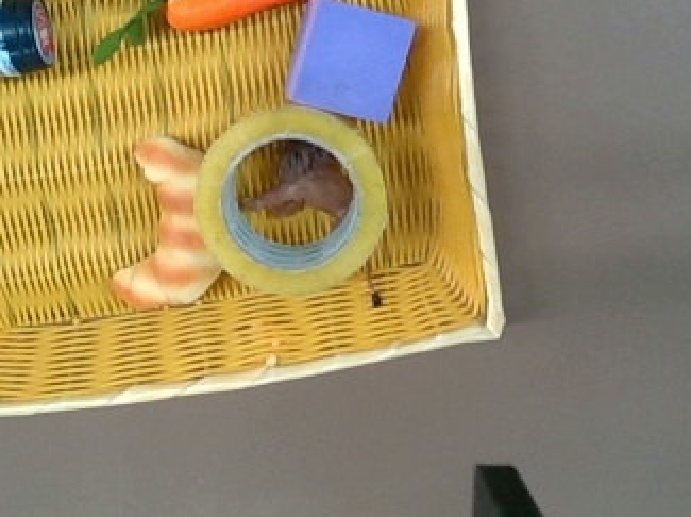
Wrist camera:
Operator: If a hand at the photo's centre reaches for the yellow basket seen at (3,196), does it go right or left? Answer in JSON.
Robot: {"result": "left"}
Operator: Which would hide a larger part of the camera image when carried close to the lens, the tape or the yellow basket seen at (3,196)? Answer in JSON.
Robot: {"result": "the yellow basket"}
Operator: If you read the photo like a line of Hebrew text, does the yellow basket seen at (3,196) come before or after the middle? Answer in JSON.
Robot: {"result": "after"}
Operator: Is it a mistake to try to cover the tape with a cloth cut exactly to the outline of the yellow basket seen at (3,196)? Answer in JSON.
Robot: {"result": "no"}
